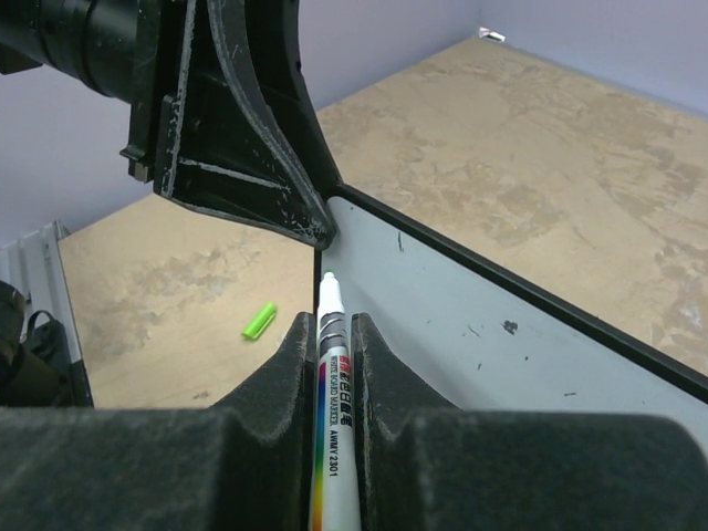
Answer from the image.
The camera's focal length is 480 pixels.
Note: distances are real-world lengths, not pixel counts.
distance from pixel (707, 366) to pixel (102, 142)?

67.6 centimeters

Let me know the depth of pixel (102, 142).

60.6 centimeters

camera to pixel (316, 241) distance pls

23.1 centimeters

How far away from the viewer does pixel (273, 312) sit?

46.5 centimeters

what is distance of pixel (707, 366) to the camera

35.6 centimeters

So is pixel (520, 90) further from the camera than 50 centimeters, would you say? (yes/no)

yes

